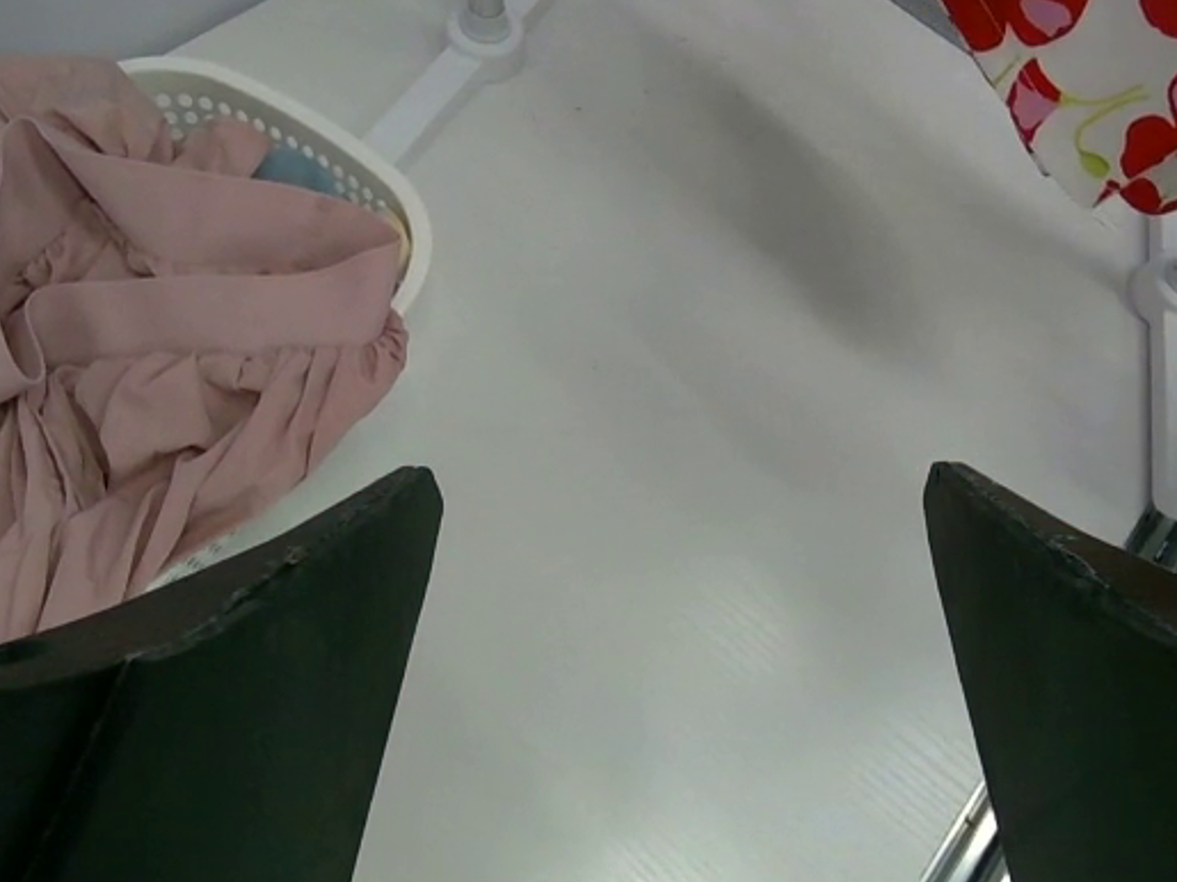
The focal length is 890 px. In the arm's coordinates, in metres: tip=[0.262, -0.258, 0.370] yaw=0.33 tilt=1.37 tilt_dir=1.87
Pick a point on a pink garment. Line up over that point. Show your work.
Pink garment: pixel (158, 341)
Going straight down, the gripper lands at: (575, 703)
Gap right in the image ≈ -0.195 m
Gap up in the image ≈ 0.137 m
Image right, in the arm's axes = (cos(yaw), sin(yaw)) = (cos(0.33), sin(0.33)) = (0.946, 0.324)
Image up, in the arm's axes = (-sin(yaw), cos(yaw)) = (-0.324, 0.946)
Move = gap right · image right + gap up · image up = -0.195 · (0.946, 0.324) + 0.137 · (-0.324, 0.946) = (-0.229, 0.066) m
Target = tip + move = (0.262, -0.258) + (-0.229, 0.066) = (0.033, -0.192) m
Distance to move = √((-0.229)² + 0.066²) = 0.238 m
Lined up before the move (within 0.02 m)? 0.238 ≥ 0.02, so no
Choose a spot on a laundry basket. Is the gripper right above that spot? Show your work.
Laundry basket: pixel (273, 110)
Going straight down, the gripper lands at: (575, 703)
Gap right in the image ≈ -0.186 m
Gap up in the image ≈ 0.303 m
Image right, in the arm's axes = (cos(yaw), sin(yaw)) = (cos(0.33), sin(0.33)) = (0.946, 0.324)
Image up, in the arm's axes = (-sin(yaw), cos(yaw)) = (-0.324, 0.946)
Move = gap right · image right + gap up · image up = -0.186 · (0.946, 0.324) + 0.303 · (-0.324, 0.946) = (-0.274, 0.226) m
Target = tip + move = (0.262, -0.258) + (-0.274, 0.226) = (-0.012, -0.032) m
Distance to move = √((-0.274)² + 0.226²) = 0.355 m
Lined up (within 0.02 m)? 0.355 ≥ 0.02, so no
